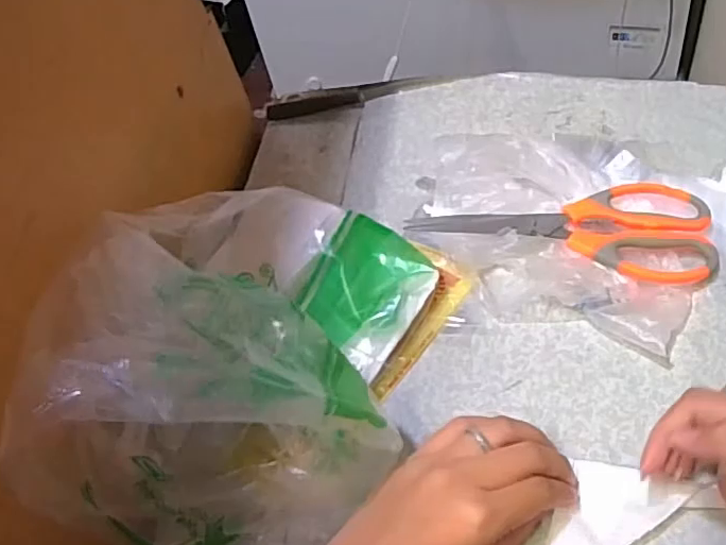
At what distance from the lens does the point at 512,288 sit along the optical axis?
412 millimetres

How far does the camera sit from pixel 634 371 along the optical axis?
14.32 inches

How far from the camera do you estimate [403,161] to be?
1.671 ft

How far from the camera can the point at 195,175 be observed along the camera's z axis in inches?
18.69

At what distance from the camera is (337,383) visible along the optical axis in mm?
293

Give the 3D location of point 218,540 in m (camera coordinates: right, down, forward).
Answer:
(-0.081, 0.138, 0.323)

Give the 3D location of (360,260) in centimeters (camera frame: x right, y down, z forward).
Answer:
(-0.2, -0.8, 41.7)

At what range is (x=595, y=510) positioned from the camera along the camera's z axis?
0.31 meters

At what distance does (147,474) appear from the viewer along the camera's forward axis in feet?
0.96

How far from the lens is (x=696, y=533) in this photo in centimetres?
29.5

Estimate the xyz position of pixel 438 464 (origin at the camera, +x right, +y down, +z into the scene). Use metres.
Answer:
(0.034, 0.087, 0.287)

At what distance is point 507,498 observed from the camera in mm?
268
